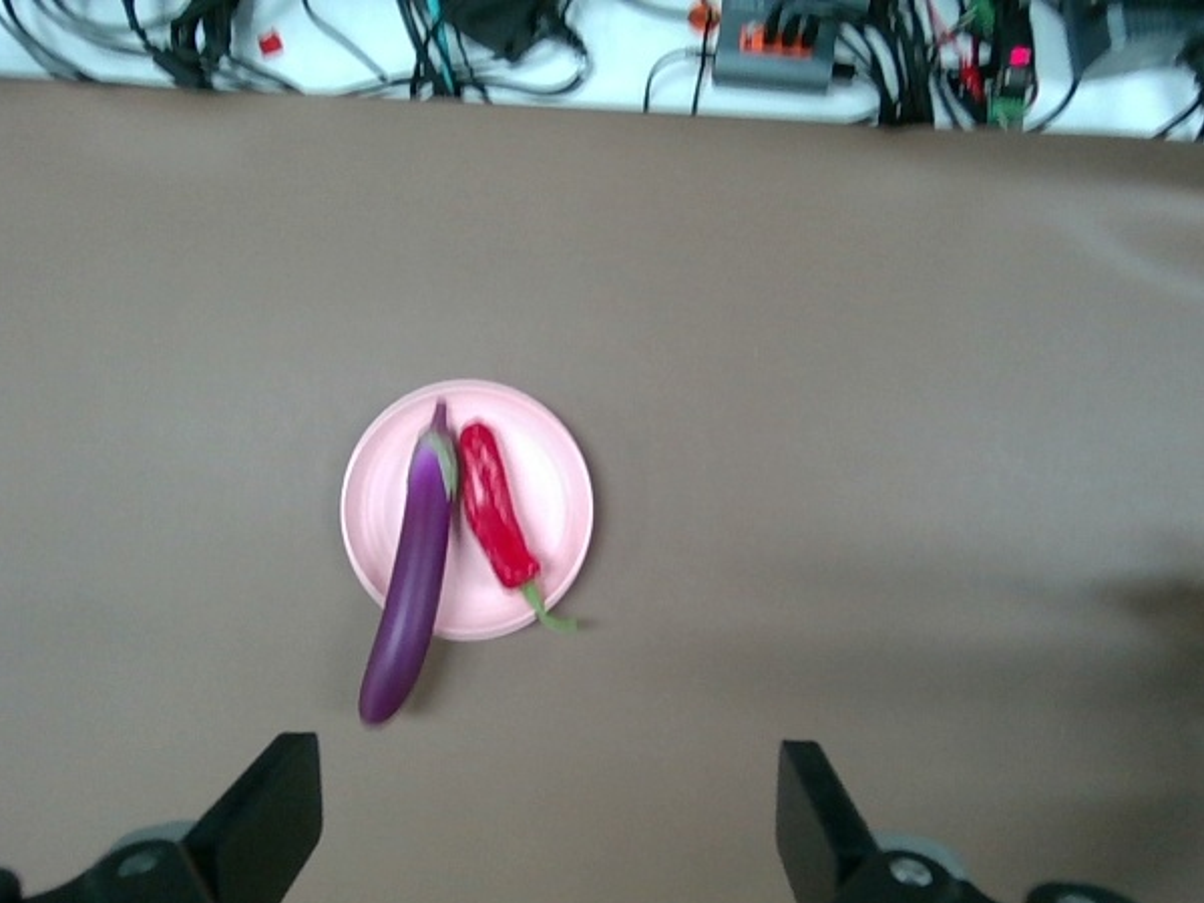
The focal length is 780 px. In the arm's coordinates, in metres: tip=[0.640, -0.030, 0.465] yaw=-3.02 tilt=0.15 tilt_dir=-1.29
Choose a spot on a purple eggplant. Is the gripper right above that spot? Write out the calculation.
Purple eggplant: at (403, 638)
Going straight down, the gripper lands at: (603, 601)
Offset right in the image ≈ -0.146 m
Offset up in the image ≈ -0.019 m
Image right, in the arm's axes = (cos(yaw), sin(yaw)) = (cos(-3.02), sin(-3.02)) = (-0.993, -0.121)
Image up, in the arm's axes = (-sin(yaw), cos(yaw)) = (0.121, -0.993)
Move = offset right × image right + offset up × image up = -0.146 × (-0.993, -0.121) + (-0.019) × (0.121, -0.993) = (0.143, 0.037) m
Goal = tip + move = (0.640, -0.030) + (0.143, 0.037) = (0.783, 0.007) m
Distance to move = √(0.143² + 0.037²) = 0.148 m
Lined up (within 0.02 m)? 0.148 ≥ 0.02, so no
